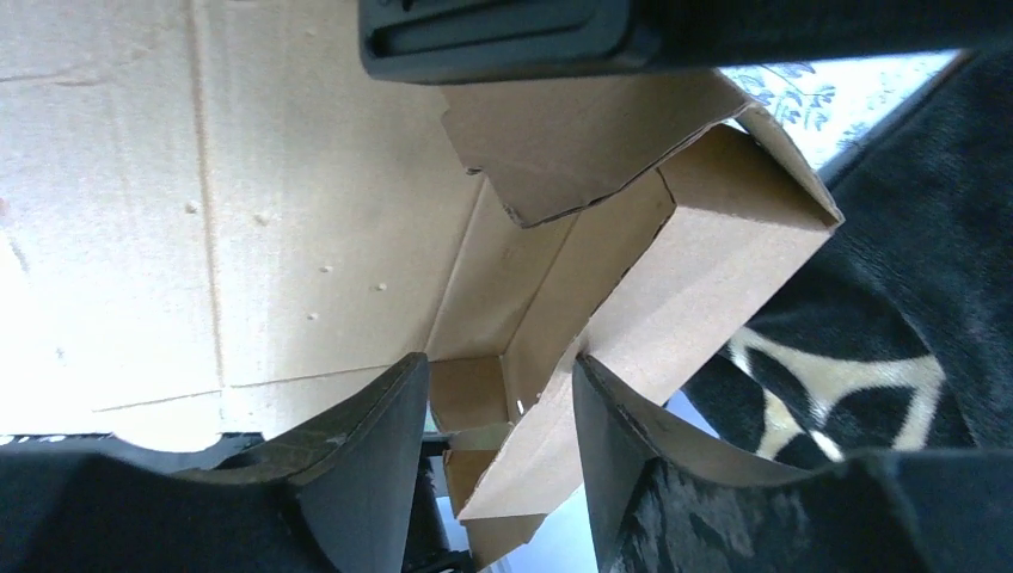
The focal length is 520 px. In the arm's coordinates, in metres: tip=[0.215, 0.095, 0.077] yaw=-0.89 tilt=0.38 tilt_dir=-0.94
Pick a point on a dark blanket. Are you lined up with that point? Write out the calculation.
Dark blanket: at (866, 364)
Going straight down, the gripper lands at: (435, 196)
Error right in the image ~ 0.187 m
Error up in the image ~ -0.099 m
Image right, in the arm's axes = (cos(yaw), sin(yaw)) = (cos(-0.89), sin(-0.89)) = (0.629, -0.777)
Image up, in the arm's axes = (-sin(yaw), cos(yaw)) = (0.777, 0.629)
Move = error right * image right + error up * image up = 0.187 * (0.629, -0.777) + (-0.099) * (0.777, 0.629) = (0.041, -0.208) m
Target = tip + move = (0.215, 0.095) + (0.041, -0.208) = (0.256, -0.113) m
Length of the move = sqrt(0.041**2 + (-0.208)**2) = 0.212 m
Lined up (within 0.02 m)? 0.212 >= 0.02, so no
